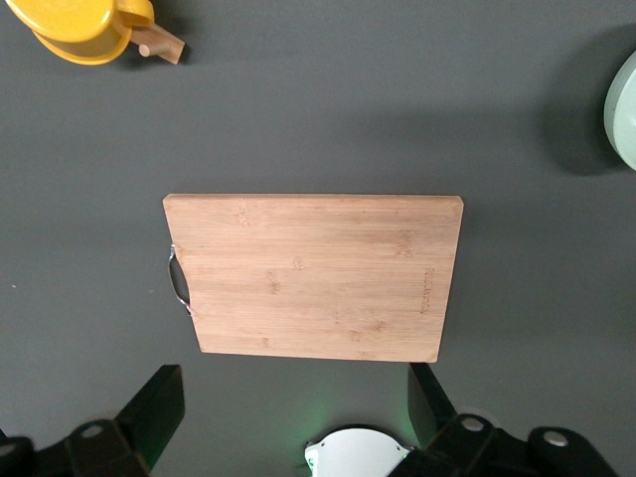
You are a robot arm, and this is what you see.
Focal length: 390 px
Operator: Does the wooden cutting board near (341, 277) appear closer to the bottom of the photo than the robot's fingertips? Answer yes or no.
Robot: No.
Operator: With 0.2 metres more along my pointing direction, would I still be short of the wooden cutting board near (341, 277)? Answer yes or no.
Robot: Yes.
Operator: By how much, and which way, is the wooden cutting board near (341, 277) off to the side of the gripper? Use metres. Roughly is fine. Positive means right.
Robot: +0.03
